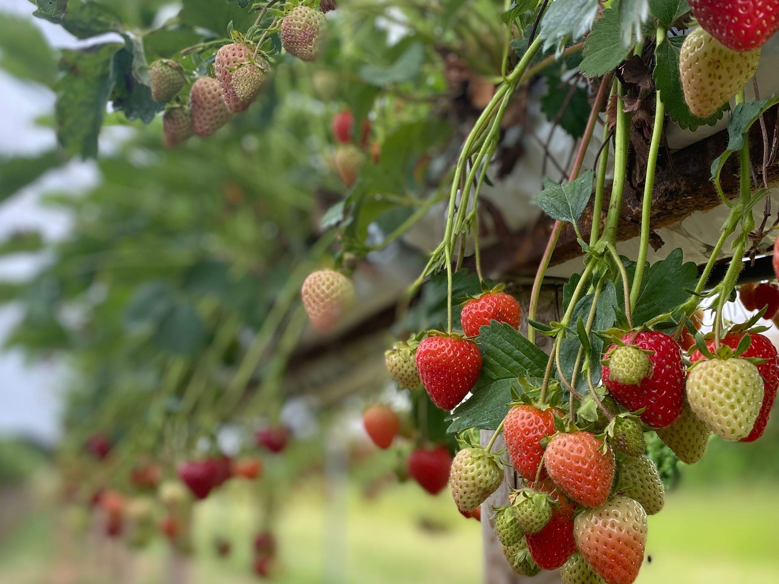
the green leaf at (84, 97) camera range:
60.9 cm
